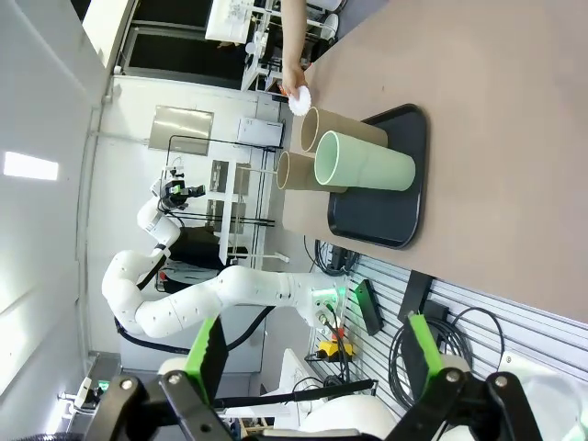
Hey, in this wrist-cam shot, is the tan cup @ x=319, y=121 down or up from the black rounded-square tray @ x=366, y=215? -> Up
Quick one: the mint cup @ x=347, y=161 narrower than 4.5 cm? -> Nope
